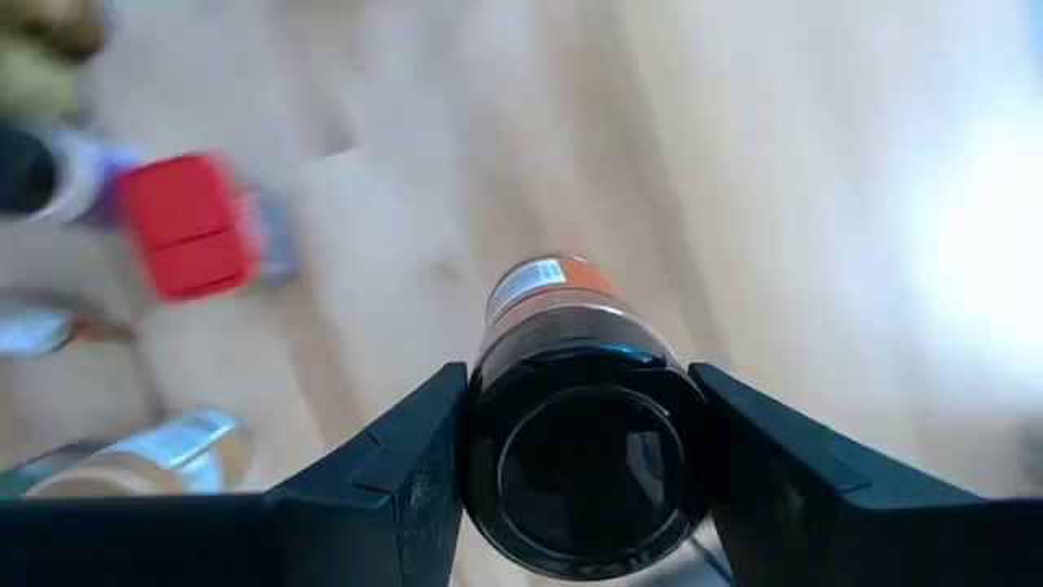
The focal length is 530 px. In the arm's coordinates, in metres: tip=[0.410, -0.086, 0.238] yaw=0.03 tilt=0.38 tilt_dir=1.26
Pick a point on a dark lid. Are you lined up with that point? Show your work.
Dark lid: pixel (579, 441)
Going straight down, the gripper lands at: (580, 385)
Gap right in the picture ≈ -0.006 m
Gap up in the picture ≈ -0.005 m
Picture right, in the arm's axes = (cos(yaw), sin(yaw)) = (cos(0.03), sin(0.03)) = (1.000, 0.030)
Picture up, in the arm's axes = (-sin(yaw), cos(yaw)) = (-0.030, 1.000)
Move = gap right × picture right + gap up × picture up = -0.006 × (1.000, 0.030) + (-0.005) × (-0.030, 1.000) = (-0.006, -0.005) m
New position = tip + move = (0.410, -0.086) + (-0.006, -0.005) = (0.404, -0.091) m
Length of the move = √((-0.006)² + (-0.005)²) = 0.008 m
Lined up (within 0.02 m)? 0.008 < 0.02, so yes
